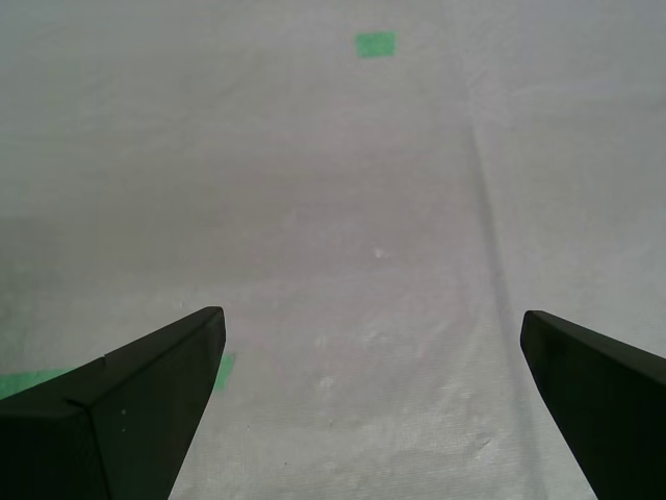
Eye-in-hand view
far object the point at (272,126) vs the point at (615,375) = point at (272,126)
